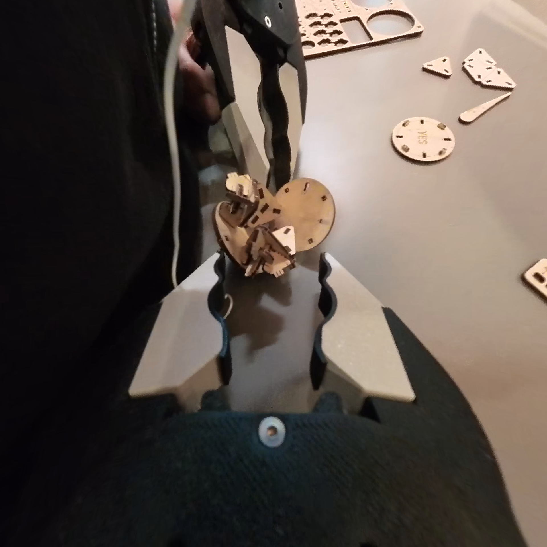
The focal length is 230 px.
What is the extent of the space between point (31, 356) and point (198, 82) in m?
0.18

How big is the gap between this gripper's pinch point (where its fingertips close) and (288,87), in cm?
12.8

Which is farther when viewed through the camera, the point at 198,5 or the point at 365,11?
the point at 365,11

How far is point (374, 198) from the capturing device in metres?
0.19

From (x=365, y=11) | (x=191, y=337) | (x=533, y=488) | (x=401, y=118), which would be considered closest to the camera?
(x=191, y=337)

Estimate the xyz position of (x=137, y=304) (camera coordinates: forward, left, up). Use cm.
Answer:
(15.6, 9.2, -2.1)

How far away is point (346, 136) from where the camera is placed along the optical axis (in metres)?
0.22

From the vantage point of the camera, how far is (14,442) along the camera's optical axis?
0.267 ft

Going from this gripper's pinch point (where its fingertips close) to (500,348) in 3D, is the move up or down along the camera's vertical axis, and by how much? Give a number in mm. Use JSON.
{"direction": "down", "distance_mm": 62}

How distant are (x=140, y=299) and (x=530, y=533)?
0.25 metres

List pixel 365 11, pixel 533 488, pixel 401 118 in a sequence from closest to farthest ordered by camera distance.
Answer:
1. pixel 533 488
2. pixel 401 118
3. pixel 365 11

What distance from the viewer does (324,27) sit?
27.4cm

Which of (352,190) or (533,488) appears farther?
(352,190)

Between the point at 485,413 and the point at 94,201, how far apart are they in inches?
8.59

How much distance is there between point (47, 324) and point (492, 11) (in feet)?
1.63

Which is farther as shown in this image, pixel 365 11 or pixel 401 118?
pixel 365 11

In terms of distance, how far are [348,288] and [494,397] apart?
5.00 inches

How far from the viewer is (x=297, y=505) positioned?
0.133ft

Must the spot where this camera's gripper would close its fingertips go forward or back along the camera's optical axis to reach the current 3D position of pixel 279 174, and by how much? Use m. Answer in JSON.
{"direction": "forward", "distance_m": 0.026}

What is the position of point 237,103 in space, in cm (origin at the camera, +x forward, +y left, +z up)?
(14.3, 2.2, 10.6)

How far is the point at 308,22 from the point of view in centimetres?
27.9

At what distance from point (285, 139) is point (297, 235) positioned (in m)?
0.07

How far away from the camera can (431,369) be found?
6.8 centimetres

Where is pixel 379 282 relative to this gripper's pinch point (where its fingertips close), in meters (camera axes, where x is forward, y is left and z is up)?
(0.015, -0.077, -0.021)

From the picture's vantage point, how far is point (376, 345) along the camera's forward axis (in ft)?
0.24

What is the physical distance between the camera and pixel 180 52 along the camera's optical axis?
0.524 feet

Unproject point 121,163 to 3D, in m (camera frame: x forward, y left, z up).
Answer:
(0.079, 0.053, 0.038)
